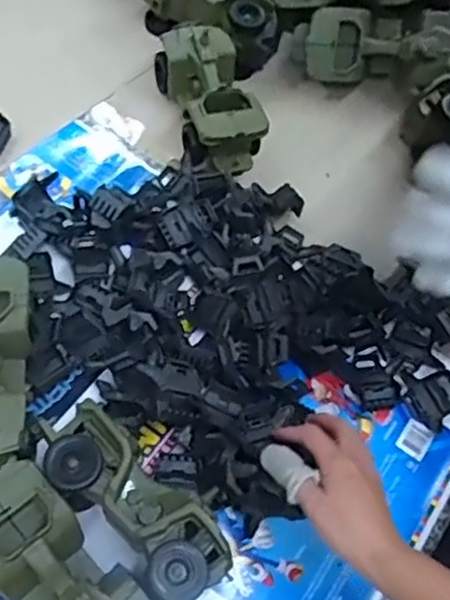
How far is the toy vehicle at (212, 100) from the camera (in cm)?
74.9
